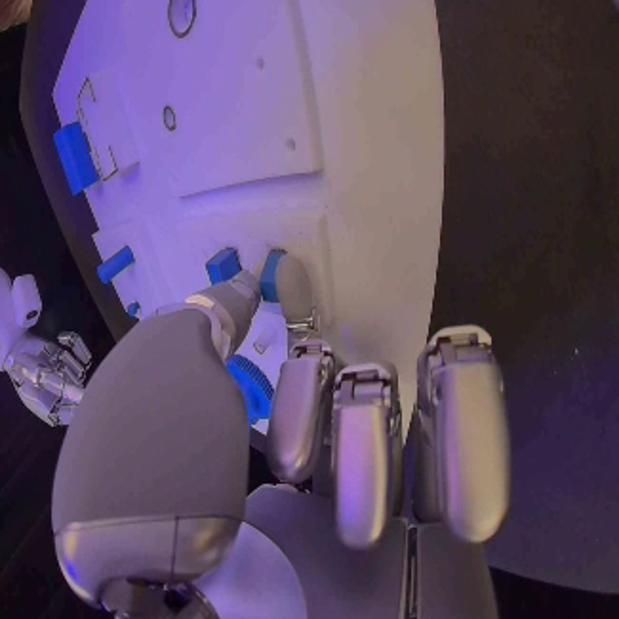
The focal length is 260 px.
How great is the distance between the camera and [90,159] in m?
0.18

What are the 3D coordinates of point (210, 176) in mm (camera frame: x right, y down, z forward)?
(-54, -61, 131)

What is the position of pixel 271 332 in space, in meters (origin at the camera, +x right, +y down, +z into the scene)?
(-0.027, 0.013, 0.178)

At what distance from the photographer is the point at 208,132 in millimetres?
118

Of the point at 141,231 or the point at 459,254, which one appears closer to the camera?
the point at 459,254

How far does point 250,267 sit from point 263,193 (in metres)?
0.04

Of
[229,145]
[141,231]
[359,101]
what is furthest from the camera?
[141,231]

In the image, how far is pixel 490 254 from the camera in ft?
0.32

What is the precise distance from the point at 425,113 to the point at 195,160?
11.9 cm

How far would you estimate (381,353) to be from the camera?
14.5 centimetres

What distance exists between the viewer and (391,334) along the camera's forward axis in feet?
0.45

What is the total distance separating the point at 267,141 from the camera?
108mm

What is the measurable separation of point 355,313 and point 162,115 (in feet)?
0.49

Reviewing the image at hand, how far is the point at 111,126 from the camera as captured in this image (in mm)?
139

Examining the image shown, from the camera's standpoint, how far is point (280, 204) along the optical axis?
0.13 meters

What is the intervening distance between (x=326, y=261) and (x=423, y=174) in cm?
5.7

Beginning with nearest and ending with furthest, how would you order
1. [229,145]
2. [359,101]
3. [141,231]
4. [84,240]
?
[359,101], [229,145], [141,231], [84,240]

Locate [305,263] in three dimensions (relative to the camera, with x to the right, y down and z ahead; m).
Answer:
(-0.002, -0.019, 0.132)

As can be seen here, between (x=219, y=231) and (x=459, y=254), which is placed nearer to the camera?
(x=459, y=254)

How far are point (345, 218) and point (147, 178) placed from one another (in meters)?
0.16

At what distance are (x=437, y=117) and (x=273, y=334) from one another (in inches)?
5.51

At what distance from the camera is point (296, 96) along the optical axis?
0.09m
